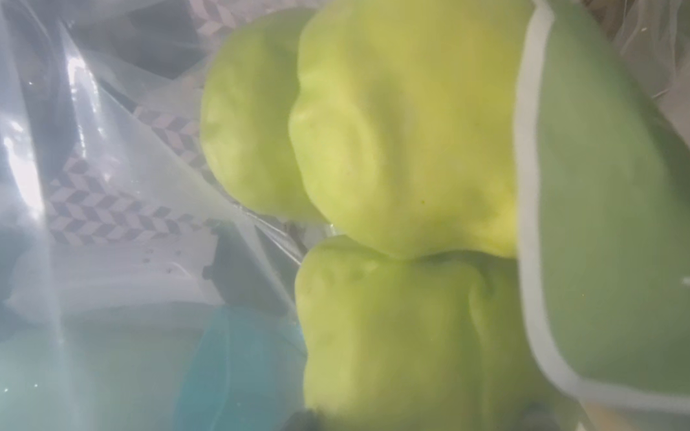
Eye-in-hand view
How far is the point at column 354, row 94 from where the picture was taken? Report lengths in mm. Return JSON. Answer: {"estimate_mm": 74}
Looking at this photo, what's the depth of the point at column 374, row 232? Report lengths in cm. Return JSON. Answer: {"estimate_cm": 8.0}
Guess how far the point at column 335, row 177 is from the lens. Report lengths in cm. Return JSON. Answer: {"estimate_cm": 7.9}
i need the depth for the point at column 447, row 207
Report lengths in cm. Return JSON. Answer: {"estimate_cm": 7.6}
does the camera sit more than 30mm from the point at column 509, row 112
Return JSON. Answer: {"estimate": true}
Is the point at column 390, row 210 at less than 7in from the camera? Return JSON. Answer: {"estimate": true}
